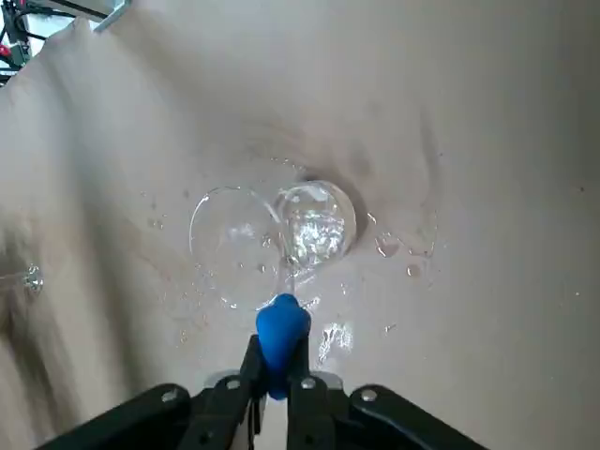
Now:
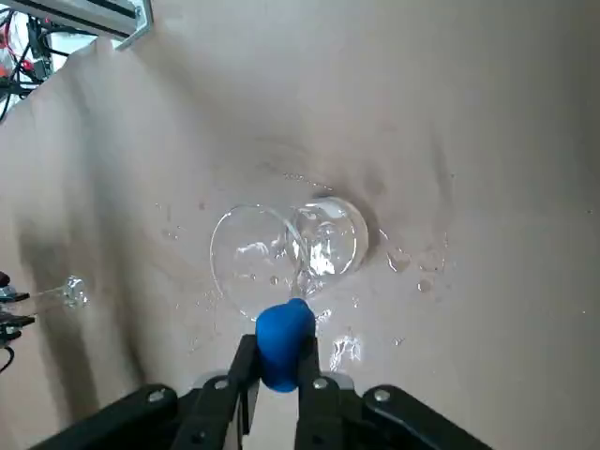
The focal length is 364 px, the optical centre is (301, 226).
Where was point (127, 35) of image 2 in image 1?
[105, 15]
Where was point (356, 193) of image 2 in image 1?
[343, 176]
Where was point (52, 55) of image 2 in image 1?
[30, 39]
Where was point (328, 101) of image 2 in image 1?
[313, 80]
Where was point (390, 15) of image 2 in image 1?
out of view
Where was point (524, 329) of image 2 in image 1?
[516, 313]
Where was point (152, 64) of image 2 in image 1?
[132, 46]
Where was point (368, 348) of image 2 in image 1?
[358, 337]
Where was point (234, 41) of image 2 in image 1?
[216, 20]
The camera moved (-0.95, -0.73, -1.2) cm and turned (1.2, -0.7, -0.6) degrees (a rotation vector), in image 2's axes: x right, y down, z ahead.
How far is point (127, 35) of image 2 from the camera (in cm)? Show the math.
In image 1: (105, 15)
Lens distortion: small
With the camera's turn undone = (105, 15) rotated by (-1.2, 0.7, 0.6) degrees = (115, 24)
Parallax in x = 115 − 127 = -12 px
Pixels from centre = 115 − 301 = -186 px
Depth = (focal length × move right − pixels from centre × move ahead) ÷ parallax = (364 × (-0.95) − (-186) × (-1.2)) ÷ (-12) = (-345.8 − 223.2) ÷ (-12) = -569 ÷ (-12) = 47.4 cm
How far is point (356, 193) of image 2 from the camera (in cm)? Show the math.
In image 1: (343, 176)
Lens distortion: small
With the camera's turn undone = (343, 176) rotated by (-1.2, 0.7, 0.6) degrees = (348, 184)
Parallax in y = 184 − 193 = -9 px, too small to triangulate
Estimated depth ≈ 34.6 cm
